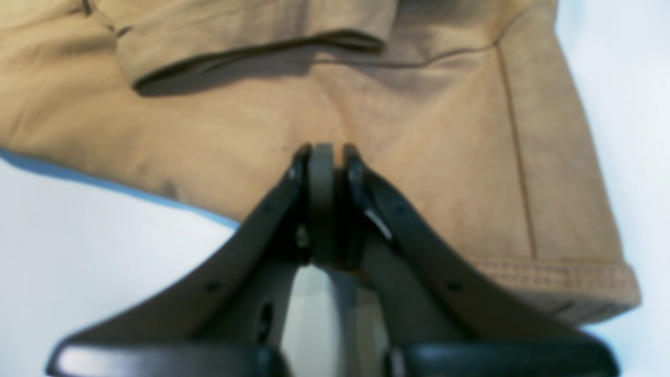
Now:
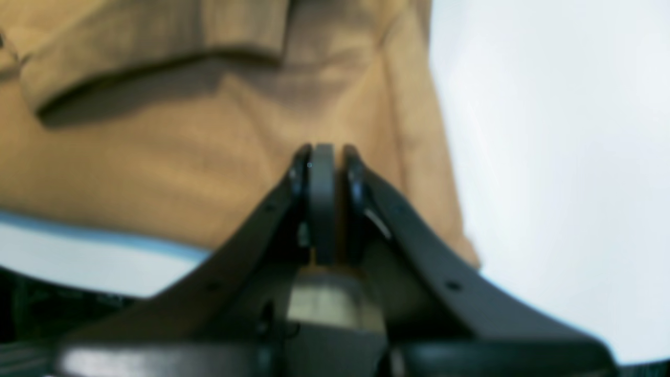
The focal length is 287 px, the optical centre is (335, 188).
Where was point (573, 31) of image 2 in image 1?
out of view
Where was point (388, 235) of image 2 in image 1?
on the gripper
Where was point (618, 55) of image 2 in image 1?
out of view
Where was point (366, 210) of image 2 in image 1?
on the gripper
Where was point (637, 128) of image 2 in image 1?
out of view
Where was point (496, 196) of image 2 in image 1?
out of view
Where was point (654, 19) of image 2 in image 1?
out of view
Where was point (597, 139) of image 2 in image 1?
out of view
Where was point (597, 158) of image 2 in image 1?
out of view
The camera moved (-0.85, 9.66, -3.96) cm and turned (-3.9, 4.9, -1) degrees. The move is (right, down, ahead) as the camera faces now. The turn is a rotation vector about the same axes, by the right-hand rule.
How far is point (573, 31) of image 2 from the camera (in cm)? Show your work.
In image 1: out of view, so can't triangulate
Depth ≈ 13.3 cm
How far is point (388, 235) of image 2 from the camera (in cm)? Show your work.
In image 1: it moves with the camera, so can't triangulate
Depth ≈ 7.6 cm
